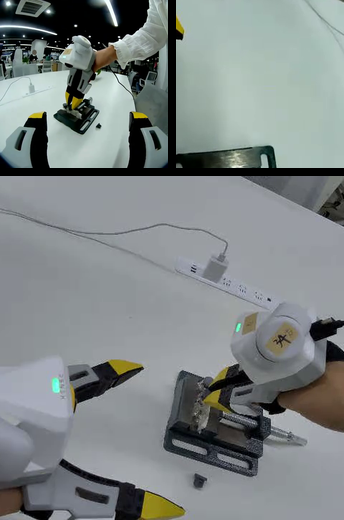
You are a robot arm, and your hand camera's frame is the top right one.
**Which one's further back, pixel (195,152) or pixel (286,42)?**
pixel (286,42)

**Nearer to camera: pixel (280,104), or pixel (238,38)?**
pixel (280,104)

**Report the point-to-point distance between pixel (195,152) and pixel (286,42). Give it in mm.**
251

**Identify whichever of pixel (185,26) and pixel (289,126) lies farther from the camera.**
pixel (185,26)

**What's the distance between pixel (262,70) and pixel (185,26) in mm?**
171

**Give me the range from the camera to pixel (262,70). Give it in mm.**
250

